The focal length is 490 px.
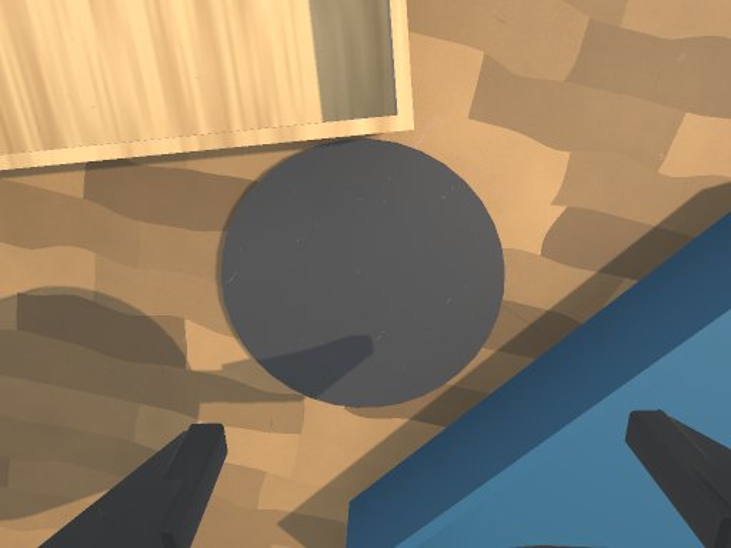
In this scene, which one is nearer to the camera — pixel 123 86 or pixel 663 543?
pixel 123 86

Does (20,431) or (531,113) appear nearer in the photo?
(531,113)

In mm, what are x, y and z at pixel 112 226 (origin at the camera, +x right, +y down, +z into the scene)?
(-92, -17, 177)

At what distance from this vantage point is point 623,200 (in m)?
0.17

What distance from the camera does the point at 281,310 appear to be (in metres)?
0.18

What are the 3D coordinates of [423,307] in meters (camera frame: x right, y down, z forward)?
(0.021, 0.012, 0.179)

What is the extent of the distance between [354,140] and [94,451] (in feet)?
0.56

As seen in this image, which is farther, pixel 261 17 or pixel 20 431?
pixel 20 431

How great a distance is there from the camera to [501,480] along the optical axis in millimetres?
159

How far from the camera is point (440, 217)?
0.17 metres

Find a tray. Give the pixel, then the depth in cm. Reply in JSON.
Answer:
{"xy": [558, 406], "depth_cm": 16.1}

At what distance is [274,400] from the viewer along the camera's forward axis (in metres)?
0.20

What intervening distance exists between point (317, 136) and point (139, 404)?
0.454ft

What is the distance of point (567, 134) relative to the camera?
6.41 inches

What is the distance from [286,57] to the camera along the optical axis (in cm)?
15.5

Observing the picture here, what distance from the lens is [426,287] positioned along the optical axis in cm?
17.7

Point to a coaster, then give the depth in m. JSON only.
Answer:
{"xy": [363, 273], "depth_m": 0.176}

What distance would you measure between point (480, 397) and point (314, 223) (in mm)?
96

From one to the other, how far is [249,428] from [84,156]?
12.1 centimetres
